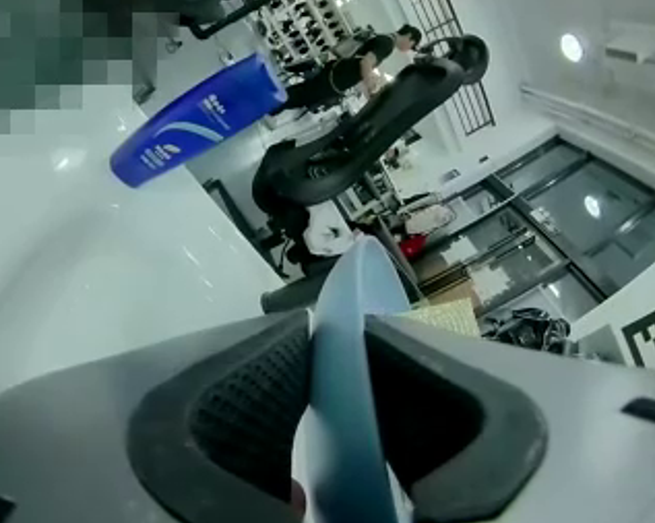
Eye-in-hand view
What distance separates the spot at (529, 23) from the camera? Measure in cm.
The camera is 419.6 cm from the spot at (529, 23).
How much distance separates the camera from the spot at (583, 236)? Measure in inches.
Around 157.6 in.
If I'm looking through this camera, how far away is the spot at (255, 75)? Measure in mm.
209 mm or so.
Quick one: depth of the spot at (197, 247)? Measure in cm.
I'd say 34.5 cm.
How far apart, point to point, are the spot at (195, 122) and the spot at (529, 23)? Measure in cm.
Straight line: 712.1 cm.
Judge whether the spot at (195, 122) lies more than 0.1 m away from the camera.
yes
